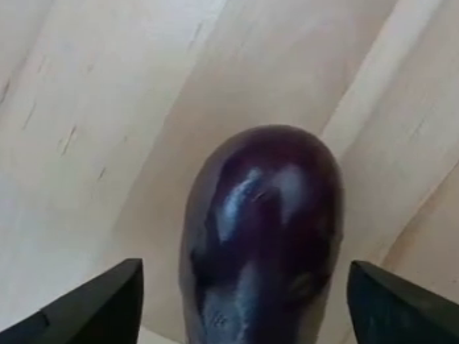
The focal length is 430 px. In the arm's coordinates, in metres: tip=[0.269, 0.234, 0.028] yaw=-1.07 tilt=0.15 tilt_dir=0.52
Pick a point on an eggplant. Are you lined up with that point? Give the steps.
Eggplant: pixel (265, 198)
Where the gripper would land: (249, 272)
Gap right in the picture: about 0.003 m
Gap up in the picture: about 0.021 m
Picture right, in the arm's axes = (cos(yaw), sin(yaw)) = (cos(-1.07), sin(-1.07)) = (0.480, -0.877)
Picture up, in the arm's axes = (-sin(yaw), cos(yaw)) = (0.877, 0.480)
Move = gap right * picture right + gap up * picture up = 0.003 * (0.480, -0.877) + 0.021 * (0.877, 0.480) = (0.020, 0.007) m
Target = tip + move = (0.269, 0.234) + (0.020, 0.007) = (0.289, 0.241) m
Length of the move = sqrt(0.020^2 + 0.007^2) = 0.021 m
Lined up (within 0.02 m)? 0.021 >= 0.02, so no
